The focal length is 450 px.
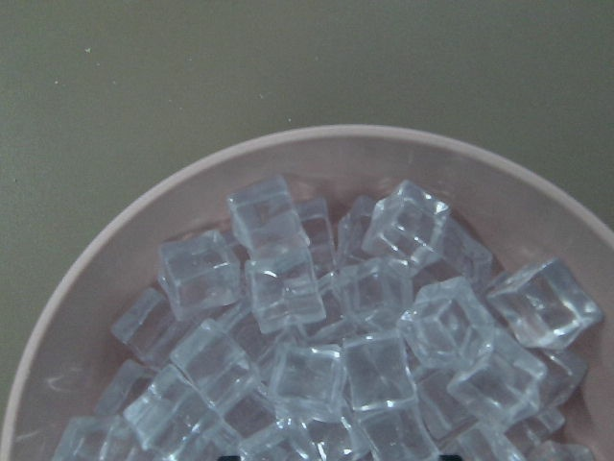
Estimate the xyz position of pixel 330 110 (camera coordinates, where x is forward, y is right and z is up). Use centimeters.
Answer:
(23.6, 1.2, 6.5)

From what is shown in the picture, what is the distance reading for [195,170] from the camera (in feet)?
0.448

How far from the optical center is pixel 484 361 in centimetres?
15.4

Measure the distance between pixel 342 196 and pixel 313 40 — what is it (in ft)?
0.388

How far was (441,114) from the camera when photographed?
232 mm

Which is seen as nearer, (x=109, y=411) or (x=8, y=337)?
(x=109, y=411)

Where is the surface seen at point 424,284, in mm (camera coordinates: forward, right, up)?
(160, 42, -19)

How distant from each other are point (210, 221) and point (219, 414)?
0.223 feet

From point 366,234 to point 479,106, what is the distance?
116 millimetres

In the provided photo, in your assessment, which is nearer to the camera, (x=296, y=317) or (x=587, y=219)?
(x=587, y=219)

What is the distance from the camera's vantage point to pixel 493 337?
15.4cm

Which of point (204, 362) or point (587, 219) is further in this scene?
point (204, 362)

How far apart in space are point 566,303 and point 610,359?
0.025 meters

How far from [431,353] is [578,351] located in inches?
1.99

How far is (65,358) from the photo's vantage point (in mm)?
142

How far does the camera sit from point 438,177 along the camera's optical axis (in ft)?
0.491

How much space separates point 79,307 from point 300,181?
8.2cm

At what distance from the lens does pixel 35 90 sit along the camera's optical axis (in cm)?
25.1

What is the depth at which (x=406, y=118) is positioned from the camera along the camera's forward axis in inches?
9.17

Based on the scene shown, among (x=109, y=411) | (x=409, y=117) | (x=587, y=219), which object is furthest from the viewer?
(x=409, y=117)

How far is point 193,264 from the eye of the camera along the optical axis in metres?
0.161

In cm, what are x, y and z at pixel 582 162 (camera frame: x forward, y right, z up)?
(22.4, 13.8, 3.5)

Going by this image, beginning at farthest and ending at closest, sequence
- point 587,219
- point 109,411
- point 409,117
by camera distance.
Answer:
point 409,117
point 109,411
point 587,219
